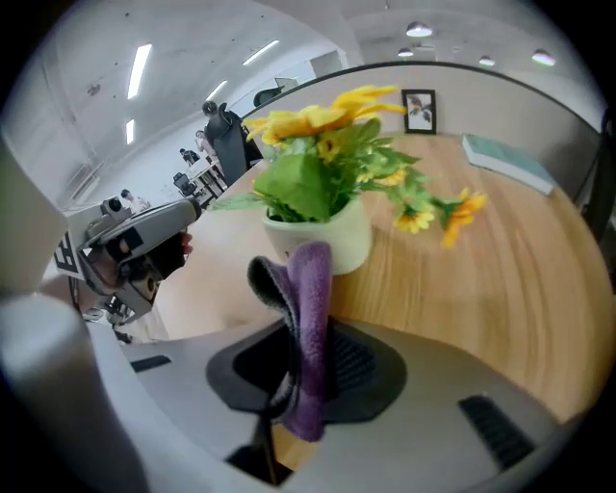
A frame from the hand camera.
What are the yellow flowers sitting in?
A pale, whitish pot
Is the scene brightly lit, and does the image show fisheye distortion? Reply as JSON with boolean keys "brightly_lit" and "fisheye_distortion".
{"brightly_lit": true, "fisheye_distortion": true}
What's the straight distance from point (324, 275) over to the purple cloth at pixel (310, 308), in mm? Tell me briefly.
Point (324, 275) and the purple cloth at pixel (310, 308) sit about 24 millimeters from each other.
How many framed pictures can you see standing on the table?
Just one
